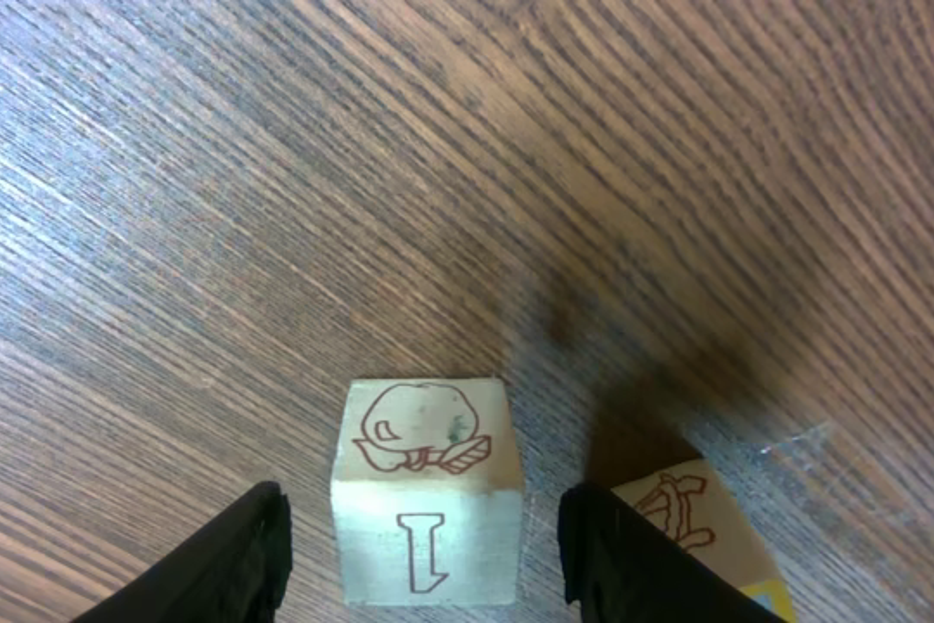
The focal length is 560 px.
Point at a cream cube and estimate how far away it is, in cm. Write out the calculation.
Location: (426, 468)
Endpoints: (331, 492), (521, 492)
Apparent span = 521 - 331 = 190 px
Real span ≈ 3.0 cm
Depth = focal length * real span / apparent span = 560 * 3.0 / 190 = 8.8 cm
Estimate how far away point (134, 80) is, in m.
0.088
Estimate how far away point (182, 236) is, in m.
0.099
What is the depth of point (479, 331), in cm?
10.8
